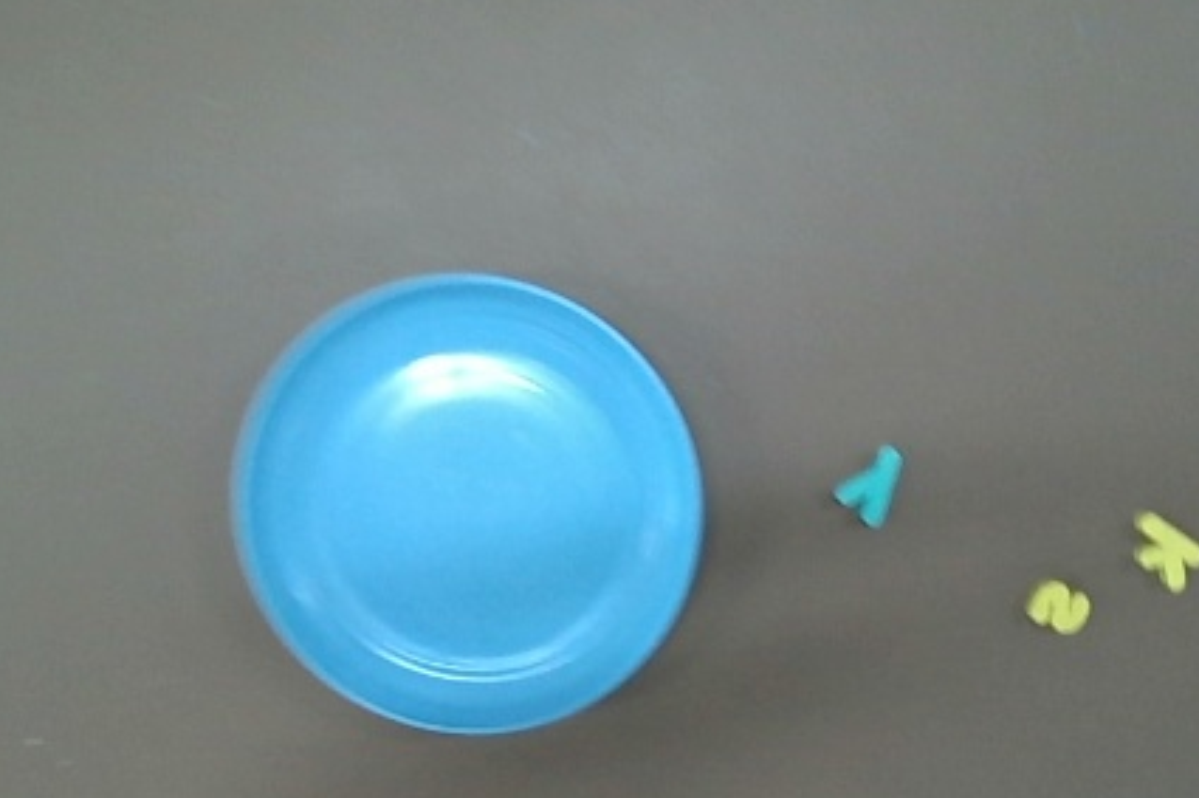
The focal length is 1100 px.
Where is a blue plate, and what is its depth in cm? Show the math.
Pixel: (466, 483)
Endpoints: (235, 503), (701, 503)
Size in pixels = 701 − 235 = 466 px
True size ≈ 19.8 cm
Depth = focal length × true size / size in pixels = 1100 × 19.8 / 466 = 46.7 cm
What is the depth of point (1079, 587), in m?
0.49
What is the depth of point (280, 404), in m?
0.47
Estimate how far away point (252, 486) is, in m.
0.47
